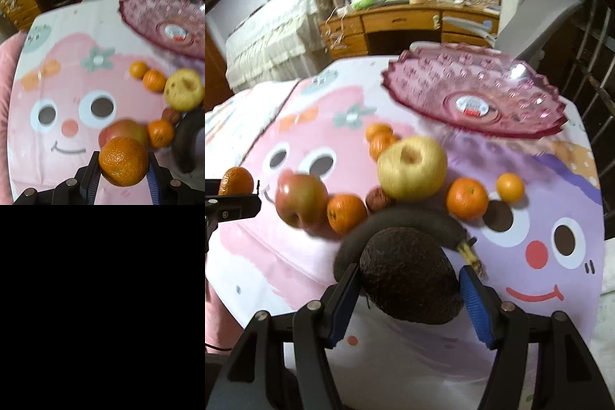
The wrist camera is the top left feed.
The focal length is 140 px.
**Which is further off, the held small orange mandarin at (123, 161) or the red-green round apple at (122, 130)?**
The red-green round apple.

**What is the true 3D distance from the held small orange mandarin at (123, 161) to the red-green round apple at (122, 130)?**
8.7 centimeters.

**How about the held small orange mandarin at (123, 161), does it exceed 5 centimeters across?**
No.

